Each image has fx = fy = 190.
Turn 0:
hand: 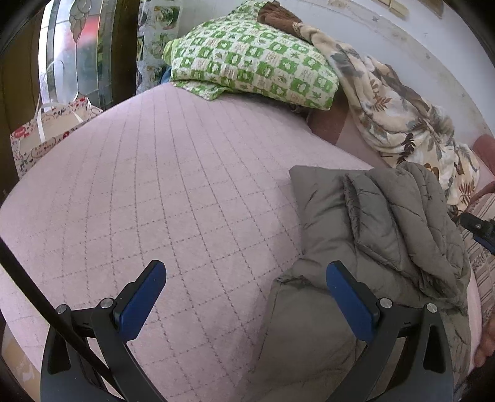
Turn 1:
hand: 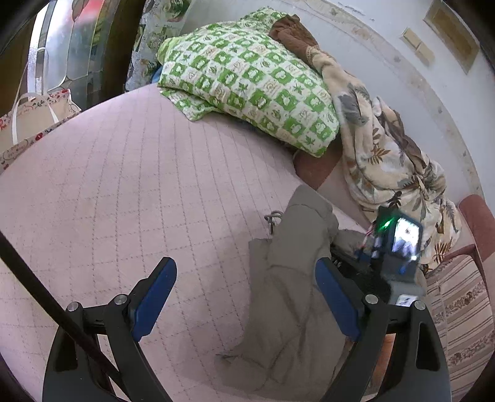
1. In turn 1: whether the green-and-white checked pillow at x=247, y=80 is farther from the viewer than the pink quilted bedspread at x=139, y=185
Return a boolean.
True
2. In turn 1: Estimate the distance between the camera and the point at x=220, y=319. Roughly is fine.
Roughly 21 centimetres from the viewpoint.
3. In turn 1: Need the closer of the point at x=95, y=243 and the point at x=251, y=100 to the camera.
It looks like the point at x=95, y=243 is nearer.
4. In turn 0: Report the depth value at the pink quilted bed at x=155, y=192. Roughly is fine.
Maybe 23 centimetres.
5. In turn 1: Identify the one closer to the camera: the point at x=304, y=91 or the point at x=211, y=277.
Closer: the point at x=211, y=277
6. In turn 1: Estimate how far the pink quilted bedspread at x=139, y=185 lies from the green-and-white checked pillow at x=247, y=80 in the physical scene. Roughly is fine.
Looks like 32 centimetres.
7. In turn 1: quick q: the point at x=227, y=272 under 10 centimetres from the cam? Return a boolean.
False
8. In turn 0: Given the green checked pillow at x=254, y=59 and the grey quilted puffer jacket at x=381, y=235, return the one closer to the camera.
The grey quilted puffer jacket is nearer the lens.
